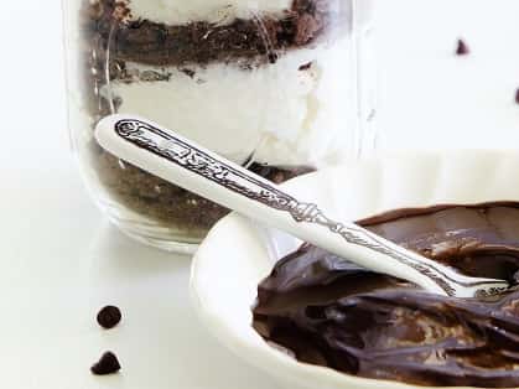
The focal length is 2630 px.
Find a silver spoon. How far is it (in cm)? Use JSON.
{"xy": [276, 207], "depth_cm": 64.1}
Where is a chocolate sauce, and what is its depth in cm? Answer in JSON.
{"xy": [504, 336], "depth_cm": 60.7}
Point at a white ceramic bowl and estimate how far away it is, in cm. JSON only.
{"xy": [481, 181], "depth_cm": 67.5}
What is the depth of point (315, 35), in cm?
67.9
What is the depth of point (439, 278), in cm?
63.2
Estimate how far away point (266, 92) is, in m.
0.68
